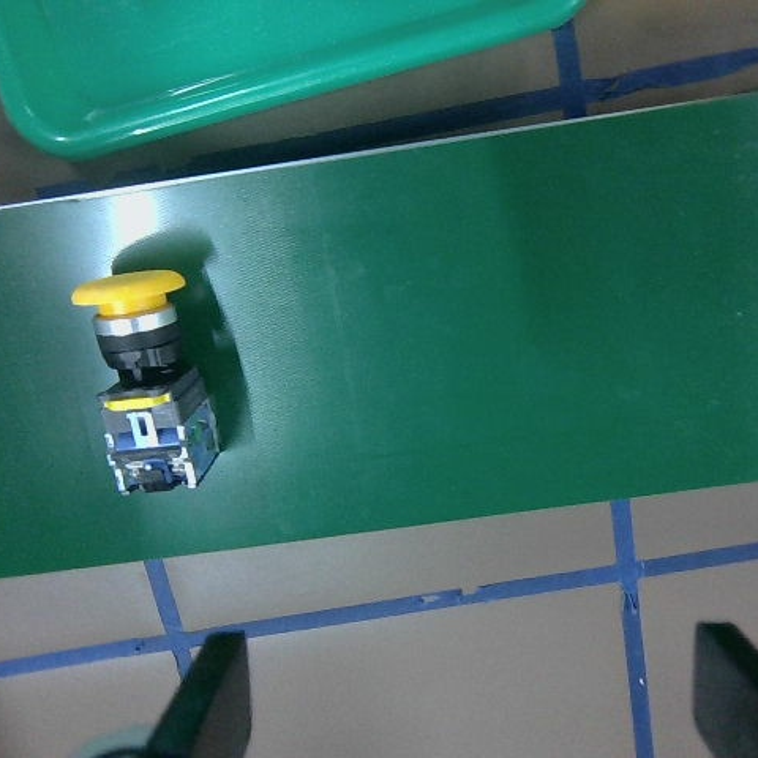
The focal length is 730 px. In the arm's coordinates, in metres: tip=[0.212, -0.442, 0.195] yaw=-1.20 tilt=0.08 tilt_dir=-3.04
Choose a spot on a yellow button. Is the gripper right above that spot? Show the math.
Yellow button: at (133, 292)
Where the gripper would land: (449, 457)
Error right in the image ≈ -0.110 m
Error up in the image ≈ 0.072 m
Image right, in the arm's axes = (cos(yaw), sin(yaw)) = (cos(-1.20), sin(-1.20)) = (0.362, -0.932)
Image up, in the arm's axes = (-sin(yaw), cos(yaw)) = (0.932, 0.362)
Move = error right × image right + error up × image up = -0.110 × (0.362, -0.932) + 0.072 × (0.932, 0.362) = (0.027, 0.129) m
Goal = tip + move = (0.212, -0.442) + (0.027, 0.129) = (0.239, -0.313) m
Length of the move = √(0.027² + 0.129²) = 0.132 m
Lined up (within 0.02 m)? 0.132 ≥ 0.02, so no
